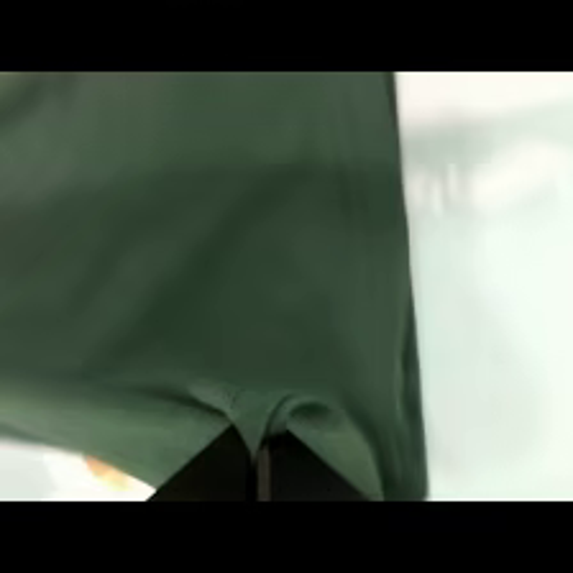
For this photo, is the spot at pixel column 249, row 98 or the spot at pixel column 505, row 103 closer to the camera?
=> spot at pixel column 505, row 103
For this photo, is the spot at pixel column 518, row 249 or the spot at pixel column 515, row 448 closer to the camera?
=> spot at pixel column 518, row 249
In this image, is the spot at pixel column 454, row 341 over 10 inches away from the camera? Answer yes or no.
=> no
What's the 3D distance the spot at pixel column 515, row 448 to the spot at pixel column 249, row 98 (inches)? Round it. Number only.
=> 6
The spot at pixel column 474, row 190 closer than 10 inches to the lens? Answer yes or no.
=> yes
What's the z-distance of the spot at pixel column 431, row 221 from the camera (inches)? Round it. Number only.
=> 8
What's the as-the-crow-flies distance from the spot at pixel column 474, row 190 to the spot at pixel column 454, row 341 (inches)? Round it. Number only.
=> 2
